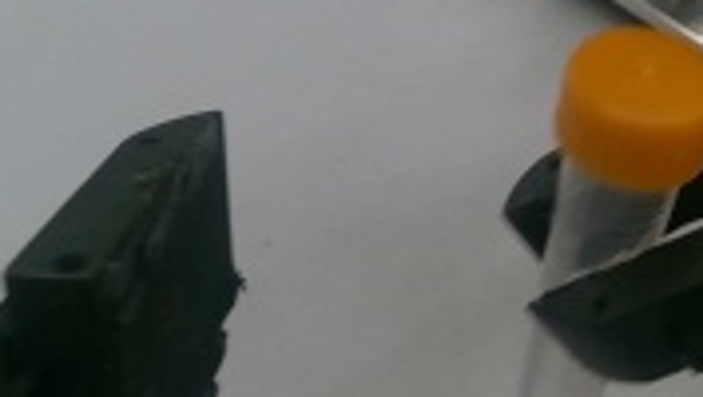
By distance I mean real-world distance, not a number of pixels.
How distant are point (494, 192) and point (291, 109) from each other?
77 mm

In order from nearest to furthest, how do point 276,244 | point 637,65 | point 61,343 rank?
1. point 61,343
2. point 637,65
3. point 276,244

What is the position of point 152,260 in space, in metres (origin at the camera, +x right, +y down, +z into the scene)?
(-0.018, 0.005, 0.079)

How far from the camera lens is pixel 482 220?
0.27 m

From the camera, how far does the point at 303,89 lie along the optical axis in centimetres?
31.1

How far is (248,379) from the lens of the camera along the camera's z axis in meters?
0.24

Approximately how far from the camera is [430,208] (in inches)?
10.88

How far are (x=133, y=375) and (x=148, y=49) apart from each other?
0.26m

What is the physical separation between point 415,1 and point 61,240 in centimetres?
28.5

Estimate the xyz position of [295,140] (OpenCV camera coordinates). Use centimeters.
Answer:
(-1.8, -2.0, 29.5)

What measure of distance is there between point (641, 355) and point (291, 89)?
0.673 feet

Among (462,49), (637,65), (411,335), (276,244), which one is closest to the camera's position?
(637,65)

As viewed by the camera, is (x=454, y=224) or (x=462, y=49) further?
(x=462, y=49)

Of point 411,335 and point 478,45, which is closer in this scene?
point 411,335

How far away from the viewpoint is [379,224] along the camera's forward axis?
0.27m

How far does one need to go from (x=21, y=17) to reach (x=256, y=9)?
0.09 m

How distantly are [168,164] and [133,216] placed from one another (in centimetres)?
1.1

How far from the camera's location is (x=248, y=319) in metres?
0.25

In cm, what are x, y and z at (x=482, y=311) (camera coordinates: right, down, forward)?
(3.9, 3.3, 25.2)

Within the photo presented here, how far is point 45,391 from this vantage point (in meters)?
0.07

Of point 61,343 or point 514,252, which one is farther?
point 514,252

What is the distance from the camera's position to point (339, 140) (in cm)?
29.5

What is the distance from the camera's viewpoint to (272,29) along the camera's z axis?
331 millimetres
